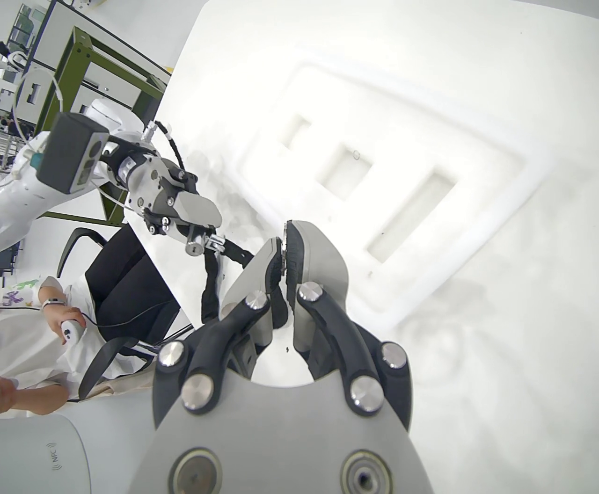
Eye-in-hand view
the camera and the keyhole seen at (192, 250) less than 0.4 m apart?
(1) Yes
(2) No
1
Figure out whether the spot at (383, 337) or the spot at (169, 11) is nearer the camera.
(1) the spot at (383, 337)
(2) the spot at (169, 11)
1
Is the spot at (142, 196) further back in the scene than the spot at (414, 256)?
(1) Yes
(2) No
1
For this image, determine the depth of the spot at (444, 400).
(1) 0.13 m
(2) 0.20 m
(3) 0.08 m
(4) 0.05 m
2
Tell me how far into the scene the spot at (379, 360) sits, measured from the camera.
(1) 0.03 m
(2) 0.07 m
2
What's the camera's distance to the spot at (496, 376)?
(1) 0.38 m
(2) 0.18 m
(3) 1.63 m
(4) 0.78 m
2
